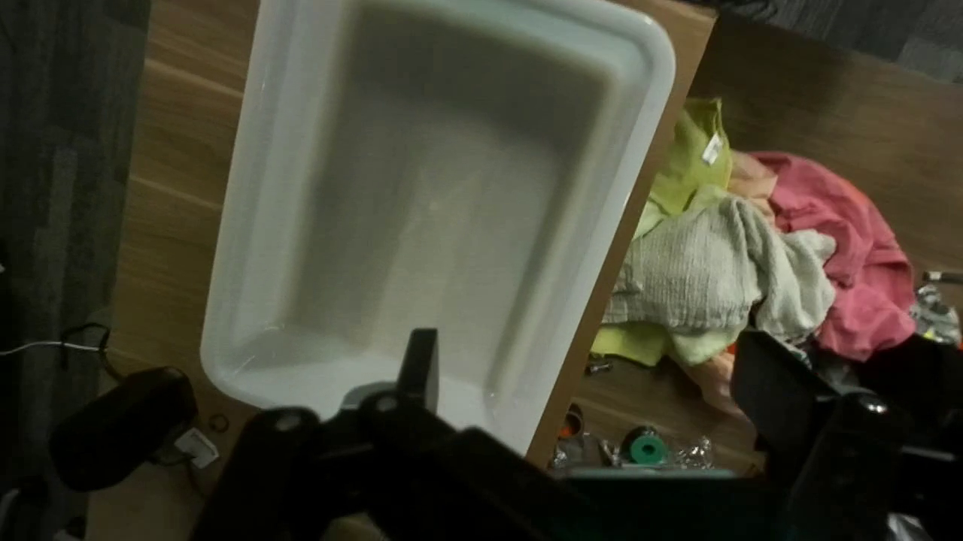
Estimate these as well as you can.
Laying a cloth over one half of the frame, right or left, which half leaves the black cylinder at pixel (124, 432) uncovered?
right
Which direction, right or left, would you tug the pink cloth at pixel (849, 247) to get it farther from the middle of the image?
right
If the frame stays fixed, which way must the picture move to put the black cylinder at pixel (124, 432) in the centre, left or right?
right
